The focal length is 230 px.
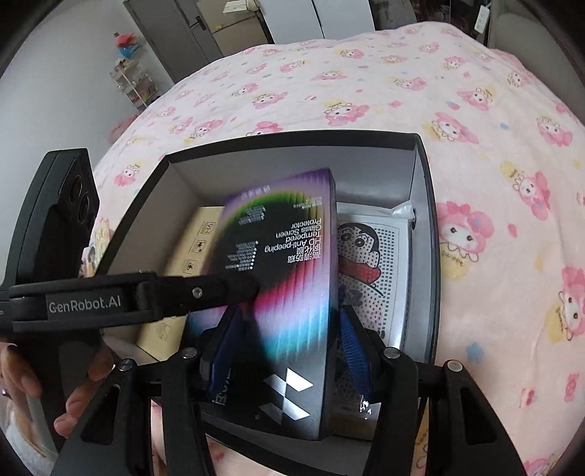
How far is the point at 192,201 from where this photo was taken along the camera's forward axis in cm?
30.9

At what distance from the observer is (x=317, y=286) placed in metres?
0.118

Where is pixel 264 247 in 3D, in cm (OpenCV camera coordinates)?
(-1.7, -0.2, 14.9)

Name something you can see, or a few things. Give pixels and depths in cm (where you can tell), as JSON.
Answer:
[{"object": "open black container", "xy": [425, 234]}, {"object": "pink cartoon-print blanket", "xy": [402, 84], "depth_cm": 34.1}, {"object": "tan cardboard box", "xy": [197, 234], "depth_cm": 27.9}, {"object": "shelf rack", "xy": [135, 80]}]

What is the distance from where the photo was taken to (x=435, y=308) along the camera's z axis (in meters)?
0.088

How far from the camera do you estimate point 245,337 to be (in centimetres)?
11.9

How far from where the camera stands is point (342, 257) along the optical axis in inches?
7.23

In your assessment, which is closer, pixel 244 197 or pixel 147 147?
pixel 244 197

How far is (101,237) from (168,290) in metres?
0.404

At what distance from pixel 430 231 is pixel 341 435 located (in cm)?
15.3

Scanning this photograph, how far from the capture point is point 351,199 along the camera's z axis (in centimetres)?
23.3

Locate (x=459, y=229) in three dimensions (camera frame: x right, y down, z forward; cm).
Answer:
(17.8, -2.2, 18.7)

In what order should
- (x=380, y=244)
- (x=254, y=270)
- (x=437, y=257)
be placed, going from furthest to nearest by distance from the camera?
(x=380, y=244) > (x=254, y=270) > (x=437, y=257)

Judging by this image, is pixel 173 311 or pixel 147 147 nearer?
pixel 173 311

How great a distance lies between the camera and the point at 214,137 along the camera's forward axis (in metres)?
0.415

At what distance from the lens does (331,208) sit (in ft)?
0.489

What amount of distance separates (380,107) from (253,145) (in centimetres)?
27.0

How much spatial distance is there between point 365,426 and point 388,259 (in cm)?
13.3
